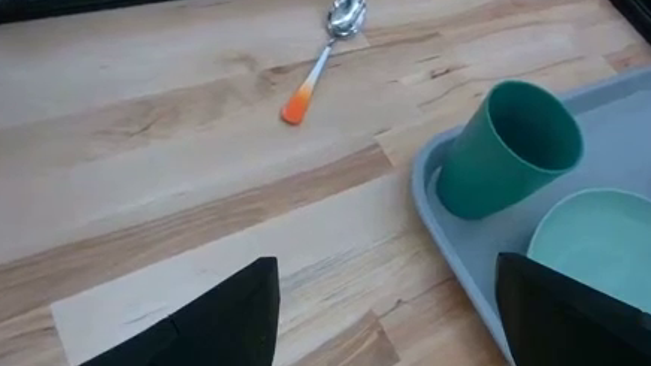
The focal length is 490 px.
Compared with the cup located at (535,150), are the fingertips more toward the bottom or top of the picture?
Bottom.
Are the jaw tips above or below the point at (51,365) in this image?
Above.
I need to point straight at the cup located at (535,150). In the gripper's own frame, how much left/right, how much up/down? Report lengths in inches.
5.5 inches to the right and 1.7 inches down.
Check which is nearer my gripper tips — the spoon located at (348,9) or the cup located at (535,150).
The cup.
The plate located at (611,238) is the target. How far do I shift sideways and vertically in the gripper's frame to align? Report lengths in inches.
9.2 inches to the right and 5.2 inches down.
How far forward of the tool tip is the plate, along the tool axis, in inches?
11.8 inches.
